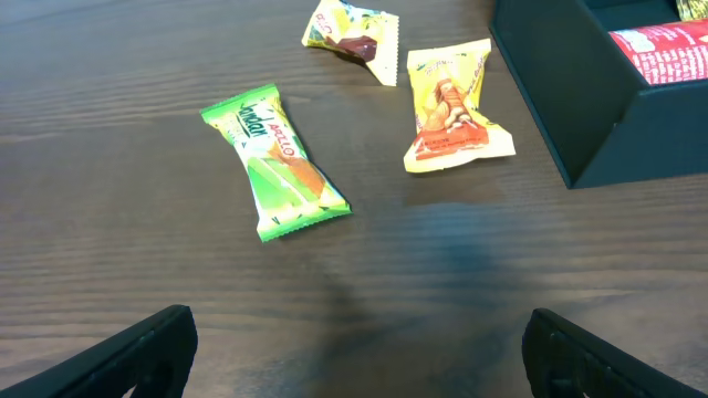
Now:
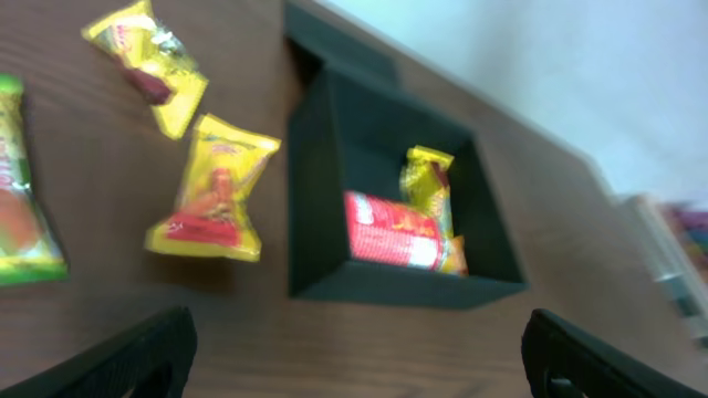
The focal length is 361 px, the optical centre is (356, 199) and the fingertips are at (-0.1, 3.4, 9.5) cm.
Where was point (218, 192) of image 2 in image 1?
[446, 101]
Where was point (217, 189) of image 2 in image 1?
[445, 98]
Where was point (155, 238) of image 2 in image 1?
[409, 161]
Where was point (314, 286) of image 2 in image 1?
[599, 153]
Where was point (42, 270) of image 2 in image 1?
[334, 209]
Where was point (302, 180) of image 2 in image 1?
[532, 62]
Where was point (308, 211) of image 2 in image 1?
[554, 84]
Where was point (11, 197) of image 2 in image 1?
[298, 161]
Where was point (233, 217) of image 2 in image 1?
[471, 118]
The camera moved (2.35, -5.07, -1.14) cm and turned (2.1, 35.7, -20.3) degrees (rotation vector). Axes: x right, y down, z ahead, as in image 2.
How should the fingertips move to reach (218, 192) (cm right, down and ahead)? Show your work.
Match in image 1: (446, 101)
Lens distortion: small
Corrected for the turn = (446, 101) rotated by (-2.1, -35.7, 20.3) degrees = (245, 110)
Parallax in y = 110 − 192 = -82 px
Pixels from centre = 110 − 199 = -89 px
Depth = (focal length × move down − pixels from centre × move ahead) ÷ parallax = (361 × (-5.07) − (-89) × (-1.14)) ÷ (-82) = (-1830.27 − 101.46) ÷ (-82) = -1931.73 ÷ (-82) = 23.6 cm
Right of the camera = (x − centre x) × depth ÷ focal length = (218 − 356) × 23.6 ÷ 361 = -9.0 cm
Down from the camera = (y − centre y) × depth ÷ focal length = (192 − 199) × 23.6 ÷ 361 = -0.5 cm
From the fingertips = (right, down, depth) − fingertips = (-9.0, -0.5, 23.6) − (-0.1, 3.4, 9.5) = (-8.9, -3.9, 14.1) cm
Would closing now pinch that exact spot? no
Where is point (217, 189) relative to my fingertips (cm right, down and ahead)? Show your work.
Match in image 1: (445, 98)
Lens distortion: small
Corrected for the turn = (445, 98) rotated by (-2.1, -35.7, 20.3) degrees = (246, 107)
Parallax in y = 107 − 189 = -82 px
Pixels from centre = 107 − 199 = -92 px
Depth = (focal length × move down − pixels from centre × move ahead) ÷ parallax = (361 × (-5.07) − (-92) × (-1.14)) ÷ (-82) = (-1830.27 − 104.88) ÷ (-82) = -1935.15 ÷ (-82) = 23.6 cm
Right of the camera = (x − centre x) × depth ÷ focal length = (217 − 356) × 23.6 ÷ 361 = -9.1 cm
Down from the camera = (y − centre y) × depth ÷ focal length = (189 − 199) × 23.6 ÷ 361 = -0.7 cm
From the fingertips = (right, down, depth) − fingertips = (-9.1, -0.7, 23.6) − (-0.1, 3.4, 9.5) = (-9.0, -4.1, 14.1) cm
Would closing now pinch that exact spot? no
